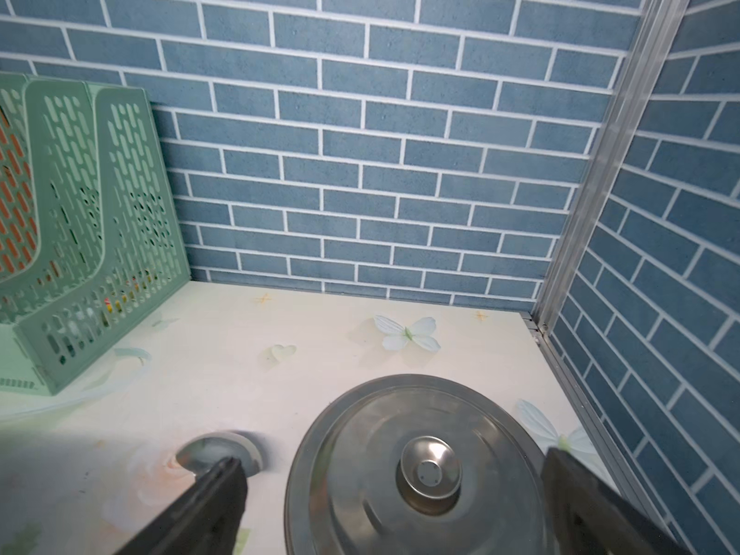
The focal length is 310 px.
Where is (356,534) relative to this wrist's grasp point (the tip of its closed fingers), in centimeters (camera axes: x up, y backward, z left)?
(-14.4, -15.8, 1.6)

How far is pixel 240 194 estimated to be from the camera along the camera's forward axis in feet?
1.758

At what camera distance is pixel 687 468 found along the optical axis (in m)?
0.292

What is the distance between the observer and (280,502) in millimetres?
284

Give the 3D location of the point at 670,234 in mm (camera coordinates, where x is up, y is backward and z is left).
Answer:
(47, -345, -349)

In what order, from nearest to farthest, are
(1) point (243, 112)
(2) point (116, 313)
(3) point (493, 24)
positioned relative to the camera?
(3) point (493, 24) → (2) point (116, 313) → (1) point (243, 112)

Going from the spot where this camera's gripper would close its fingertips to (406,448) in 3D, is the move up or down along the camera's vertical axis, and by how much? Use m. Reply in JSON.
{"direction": "down", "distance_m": 0.109}

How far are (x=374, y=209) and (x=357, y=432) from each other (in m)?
0.321

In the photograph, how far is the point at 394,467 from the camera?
299mm

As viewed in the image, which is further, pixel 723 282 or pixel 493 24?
pixel 493 24

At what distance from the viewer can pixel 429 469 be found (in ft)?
0.950

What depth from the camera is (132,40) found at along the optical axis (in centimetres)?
45.0

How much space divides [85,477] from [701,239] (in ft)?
2.100

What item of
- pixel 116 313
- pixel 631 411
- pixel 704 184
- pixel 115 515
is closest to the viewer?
pixel 115 515

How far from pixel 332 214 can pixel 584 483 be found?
1.626 feet

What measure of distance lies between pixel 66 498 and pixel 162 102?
0.464 metres

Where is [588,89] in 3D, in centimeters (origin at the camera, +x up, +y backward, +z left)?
(23.7, -41.3, -29.5)

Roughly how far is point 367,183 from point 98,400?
16.89 inches

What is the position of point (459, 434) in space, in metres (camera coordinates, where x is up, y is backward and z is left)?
(-0.160, -0.331, -0.098)

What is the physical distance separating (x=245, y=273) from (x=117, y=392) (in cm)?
27.0

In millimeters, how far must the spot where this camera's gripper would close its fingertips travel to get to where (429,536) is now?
219

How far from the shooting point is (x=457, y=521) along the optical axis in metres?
0.260

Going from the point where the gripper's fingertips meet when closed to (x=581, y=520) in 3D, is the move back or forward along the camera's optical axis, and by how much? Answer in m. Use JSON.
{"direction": "back", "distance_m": 0.023}

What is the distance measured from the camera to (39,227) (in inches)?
16.37

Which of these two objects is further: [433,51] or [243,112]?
[243,112]

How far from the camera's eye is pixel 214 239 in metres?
0.572

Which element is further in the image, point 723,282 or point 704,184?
point 704,184
